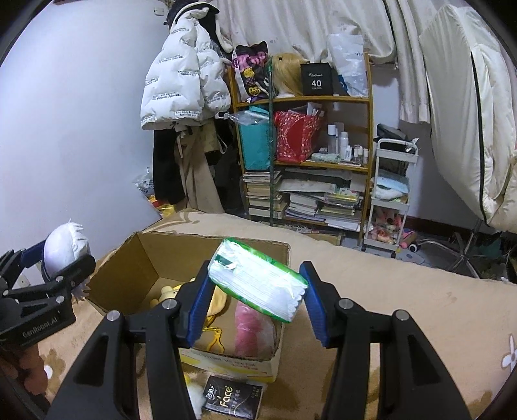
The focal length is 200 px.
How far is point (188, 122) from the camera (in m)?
0.901
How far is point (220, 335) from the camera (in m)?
0.239
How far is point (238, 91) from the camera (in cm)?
90.0
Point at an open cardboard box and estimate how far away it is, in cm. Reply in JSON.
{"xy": [155, 255], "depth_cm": 30.0}
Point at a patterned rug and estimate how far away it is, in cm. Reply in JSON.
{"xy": [404, 291], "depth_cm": 25.8}
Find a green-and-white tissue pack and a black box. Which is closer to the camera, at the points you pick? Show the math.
Green-and-white tissue pack: pixel (257, 279), depth ≈ 9.6 cm
Black box: pixel (317, 82), depth ≈ 73.1 cm
Compare the depths: 9.6 < 73.1
Answer: green-and-white tissue pack
